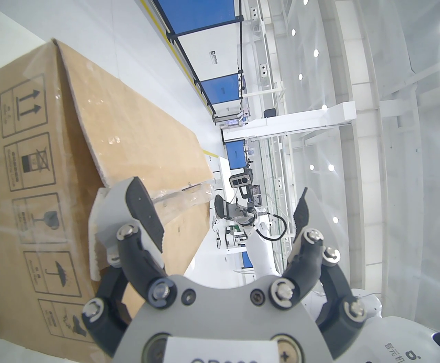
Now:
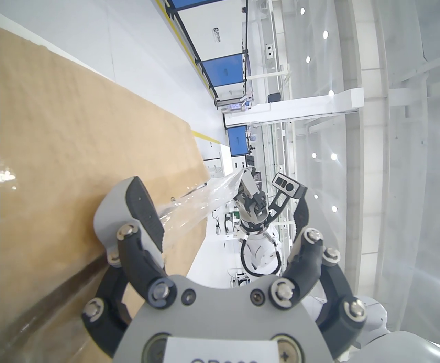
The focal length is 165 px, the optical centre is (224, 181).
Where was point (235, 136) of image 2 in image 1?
[233, 150]
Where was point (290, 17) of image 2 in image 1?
[282, 38]
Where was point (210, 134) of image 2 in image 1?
[209, 148]
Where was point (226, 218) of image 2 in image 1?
[226, 231]
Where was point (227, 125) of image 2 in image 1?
[225, 140]
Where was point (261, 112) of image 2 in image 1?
[258, 126]
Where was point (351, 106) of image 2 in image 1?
[344, 119]
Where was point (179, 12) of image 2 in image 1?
[179, 37]
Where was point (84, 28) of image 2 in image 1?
[94, 52]
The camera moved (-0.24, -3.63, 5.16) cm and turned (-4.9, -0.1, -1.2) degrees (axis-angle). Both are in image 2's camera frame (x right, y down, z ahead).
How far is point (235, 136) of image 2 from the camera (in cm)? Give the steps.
Match in image 1: (233, 150)
Lens distortion: small
Without the rotation = (233, 150) rotated by (4.9, 0.1, 1.2) degrees = (234, 135)
Parallax in x = 234 − 235 = -1 px, too small to triangulate
Depth ≈ 616.9 cm
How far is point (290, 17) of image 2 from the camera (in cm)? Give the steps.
Match in image 1: (282, 38)
Lens distortion: too large to triangulate
Depth ≈ 495.4 cm
